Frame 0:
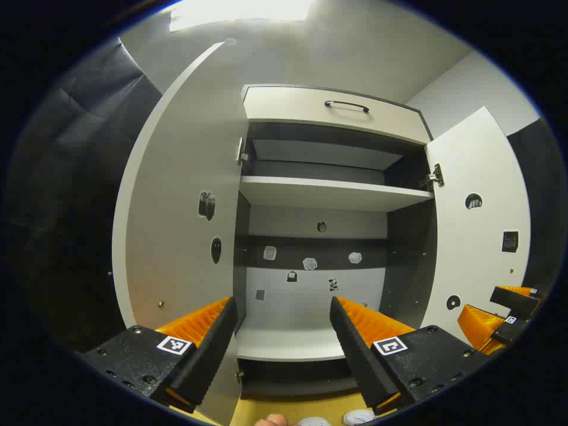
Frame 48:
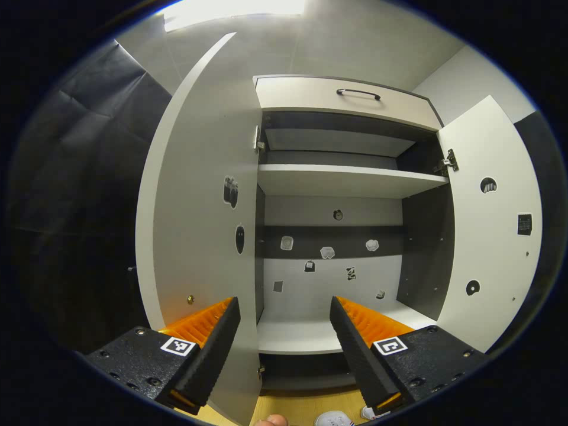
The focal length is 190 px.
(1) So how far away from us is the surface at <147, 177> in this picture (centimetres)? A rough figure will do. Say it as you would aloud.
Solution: nine centimetres
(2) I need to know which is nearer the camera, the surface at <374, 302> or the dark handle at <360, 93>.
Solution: the dark handle at <360, 93>
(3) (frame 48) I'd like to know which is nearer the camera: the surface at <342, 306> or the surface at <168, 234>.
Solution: the surface at <168, 234>
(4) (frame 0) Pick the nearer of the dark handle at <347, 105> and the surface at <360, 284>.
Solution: the dark handle at <347, 105>
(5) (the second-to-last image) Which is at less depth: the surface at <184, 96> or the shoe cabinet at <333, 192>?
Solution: the surface at <184, 96>
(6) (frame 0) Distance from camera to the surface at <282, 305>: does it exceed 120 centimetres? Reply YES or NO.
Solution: NO
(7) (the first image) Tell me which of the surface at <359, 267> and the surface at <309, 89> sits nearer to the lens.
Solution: the surface at <309, 89>
